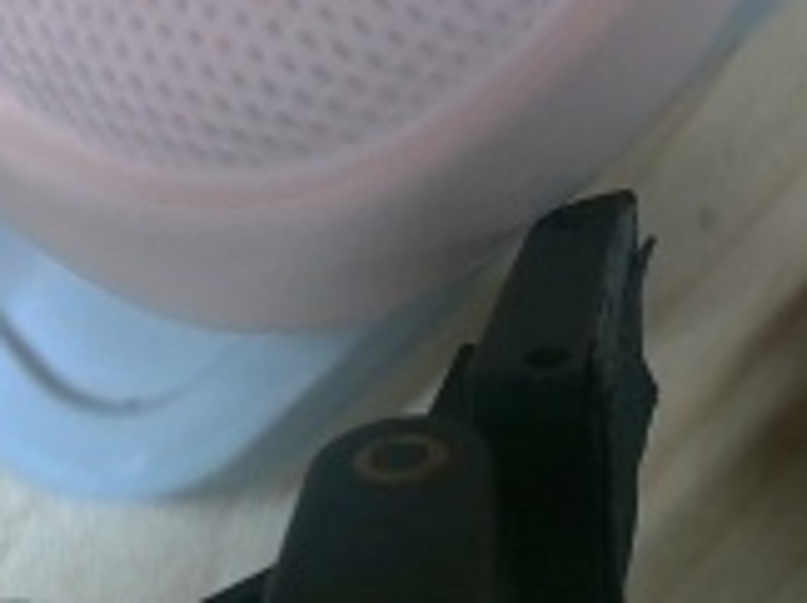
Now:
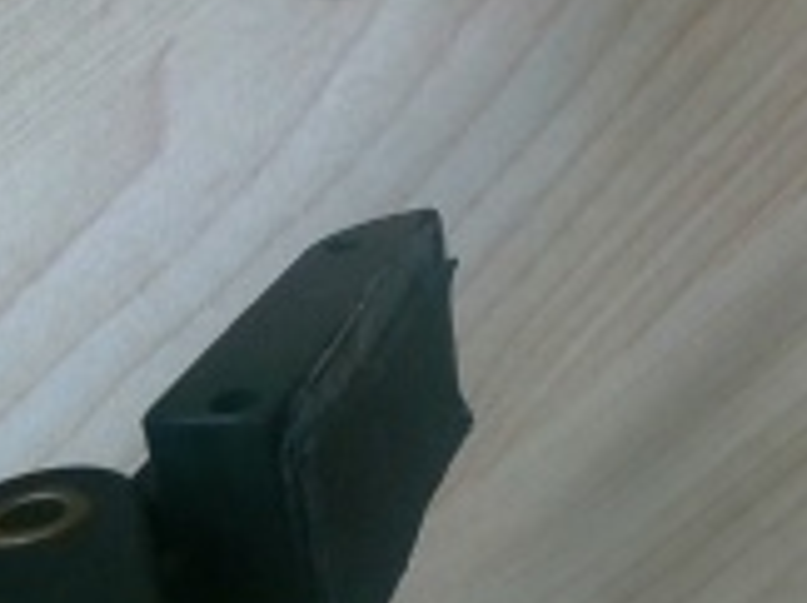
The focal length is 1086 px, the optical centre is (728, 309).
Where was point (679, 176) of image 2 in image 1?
out of view
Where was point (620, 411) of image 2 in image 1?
out of view
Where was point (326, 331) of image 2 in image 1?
on the gripper
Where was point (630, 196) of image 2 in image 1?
out of view
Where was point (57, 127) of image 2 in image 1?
out of view
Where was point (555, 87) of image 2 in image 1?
out of view
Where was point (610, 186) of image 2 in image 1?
out of view
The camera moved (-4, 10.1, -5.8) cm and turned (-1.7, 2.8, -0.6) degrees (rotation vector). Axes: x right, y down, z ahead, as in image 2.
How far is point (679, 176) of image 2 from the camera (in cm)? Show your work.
Same point in image 1: out of view, so can't triangulate
Depth ≈ 17.2 cm
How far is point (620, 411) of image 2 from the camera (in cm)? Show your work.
Same point in image 1: out of view, so can't triangulate
Depth ≈ 16.8 cm
